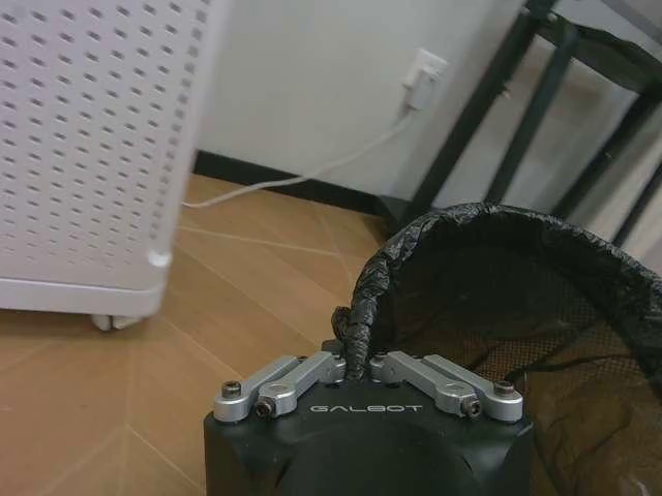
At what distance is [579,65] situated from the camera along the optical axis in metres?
1.050

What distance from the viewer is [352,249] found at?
0.951m

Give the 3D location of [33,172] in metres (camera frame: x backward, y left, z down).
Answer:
(-0.353, 0.260, -0.072)

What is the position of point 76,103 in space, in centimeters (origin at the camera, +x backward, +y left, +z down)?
(-32.9, 20.8, -12.2)

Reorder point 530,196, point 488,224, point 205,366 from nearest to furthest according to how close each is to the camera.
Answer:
point 488,224 < point 205,366 < point 530,196

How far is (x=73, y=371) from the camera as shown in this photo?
18.00 inches

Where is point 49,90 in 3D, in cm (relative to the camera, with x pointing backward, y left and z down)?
(-31.8, 22.2, -12.9)

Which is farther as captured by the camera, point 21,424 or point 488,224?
point 21,424

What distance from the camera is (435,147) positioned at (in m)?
1.076

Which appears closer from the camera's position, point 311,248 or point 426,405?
point 426,405

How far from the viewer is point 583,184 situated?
1.177 meters

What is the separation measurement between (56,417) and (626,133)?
136.0 cm

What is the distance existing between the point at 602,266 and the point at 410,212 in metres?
0.819

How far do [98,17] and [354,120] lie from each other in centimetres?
71.8

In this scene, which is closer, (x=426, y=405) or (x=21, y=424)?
(x=426, y=405)

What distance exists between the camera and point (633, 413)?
0.224 meters

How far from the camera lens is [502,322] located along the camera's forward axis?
25.2 centimetres

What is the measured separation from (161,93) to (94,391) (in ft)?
1.077

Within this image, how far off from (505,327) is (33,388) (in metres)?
0.465

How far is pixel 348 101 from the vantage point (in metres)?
0.934

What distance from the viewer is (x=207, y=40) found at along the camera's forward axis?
0.337 meters

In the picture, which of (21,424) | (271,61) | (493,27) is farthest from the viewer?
(493,27)

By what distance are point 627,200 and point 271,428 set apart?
141.7cm
